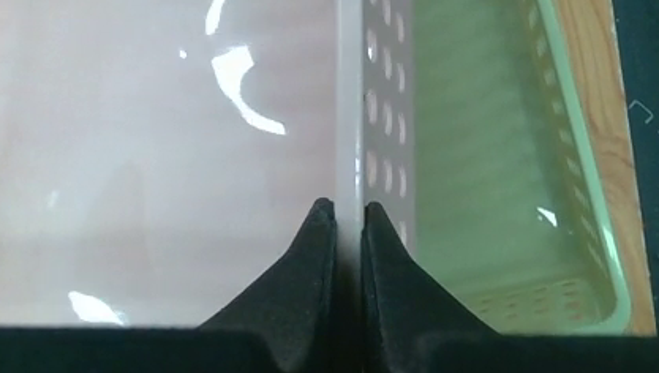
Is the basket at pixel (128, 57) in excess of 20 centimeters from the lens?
Yes
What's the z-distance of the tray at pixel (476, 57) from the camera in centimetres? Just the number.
37.0
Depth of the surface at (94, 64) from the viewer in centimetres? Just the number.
26.3
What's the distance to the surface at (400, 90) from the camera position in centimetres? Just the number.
18.4
